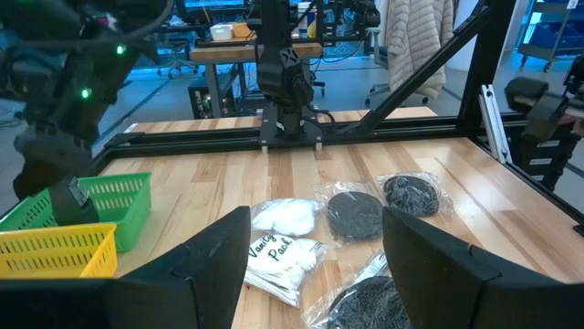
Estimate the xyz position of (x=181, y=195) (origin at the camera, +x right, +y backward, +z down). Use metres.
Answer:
(-0.181, -0.473, 0.045)

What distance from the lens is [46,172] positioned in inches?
11.32

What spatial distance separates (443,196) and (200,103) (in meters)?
2.322

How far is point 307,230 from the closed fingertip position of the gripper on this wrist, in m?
0.251

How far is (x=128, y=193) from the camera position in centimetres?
43.1

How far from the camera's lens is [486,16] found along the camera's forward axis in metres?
0.483

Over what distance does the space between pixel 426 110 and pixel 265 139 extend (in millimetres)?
423

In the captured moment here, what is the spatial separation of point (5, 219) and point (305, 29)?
6.038 ft

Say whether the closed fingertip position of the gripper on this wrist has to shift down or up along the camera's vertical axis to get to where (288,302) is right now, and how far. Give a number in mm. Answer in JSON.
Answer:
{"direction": "down", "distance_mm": 112}

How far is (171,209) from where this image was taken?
441mm

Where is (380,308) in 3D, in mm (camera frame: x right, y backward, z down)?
(77, -262, 126)

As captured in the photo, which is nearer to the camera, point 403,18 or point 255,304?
point 255,304

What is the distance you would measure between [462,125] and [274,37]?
0.410m

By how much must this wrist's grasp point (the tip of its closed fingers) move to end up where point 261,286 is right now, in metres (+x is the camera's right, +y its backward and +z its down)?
(-0.043, -0.190, 0.102)

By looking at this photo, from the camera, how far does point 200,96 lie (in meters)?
2.428

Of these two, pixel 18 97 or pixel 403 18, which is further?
pixel 403 18

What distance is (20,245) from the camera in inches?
12.88

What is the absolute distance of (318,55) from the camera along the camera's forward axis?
1723mm

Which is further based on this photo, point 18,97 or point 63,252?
point 63,252

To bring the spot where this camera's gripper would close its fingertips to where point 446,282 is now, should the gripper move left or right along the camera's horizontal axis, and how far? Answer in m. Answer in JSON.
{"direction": "right", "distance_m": 0.026}

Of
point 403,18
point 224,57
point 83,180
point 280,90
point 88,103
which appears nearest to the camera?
point 88,103

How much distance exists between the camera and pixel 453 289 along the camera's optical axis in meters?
0.067

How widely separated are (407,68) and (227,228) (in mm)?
2832

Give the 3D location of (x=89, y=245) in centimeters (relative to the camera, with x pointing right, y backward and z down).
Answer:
(-23.3, -33.4, 8.9)

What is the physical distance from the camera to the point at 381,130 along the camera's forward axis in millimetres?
606

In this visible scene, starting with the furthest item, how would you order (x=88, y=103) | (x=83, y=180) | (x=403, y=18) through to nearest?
1. (x=403, y=18)
2. (x=83, y=180)
3. (x=88, y=103)

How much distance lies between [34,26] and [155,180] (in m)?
0.296
